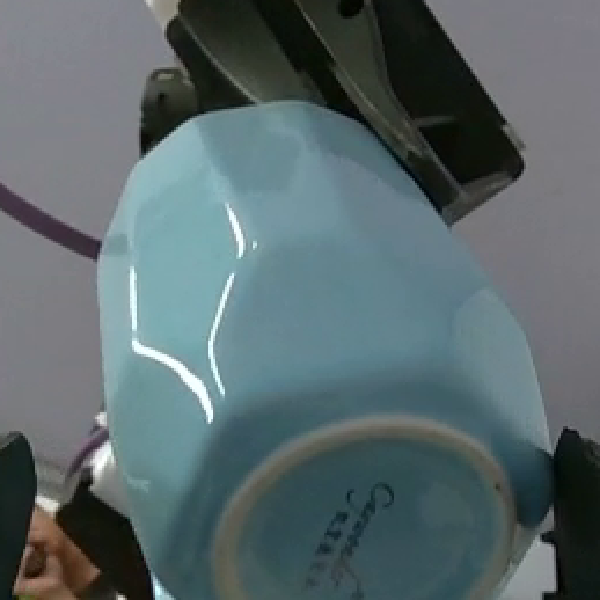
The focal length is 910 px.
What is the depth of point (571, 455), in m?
0.14
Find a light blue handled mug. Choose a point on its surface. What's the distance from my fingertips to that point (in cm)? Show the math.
Where the fingertips would meet: at (289, 454), depth ≈ 14.9 cm
Light blue handled mug: at (320, 390), depth ≈ 12.3 cm
Forward = object depth − fingertip depth = 12.3 − 14.9 = -2.6 cm
Right of the fingertips ≈ 0.5 cm
Down from the fingertips ≈ -1.2 cm
Distance = √(forward² + right² + down²) = √((-2.6)² + 0.5² + (-1.2)²) = 2.9 cm
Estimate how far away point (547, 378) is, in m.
0.84
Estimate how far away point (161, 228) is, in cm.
17.1
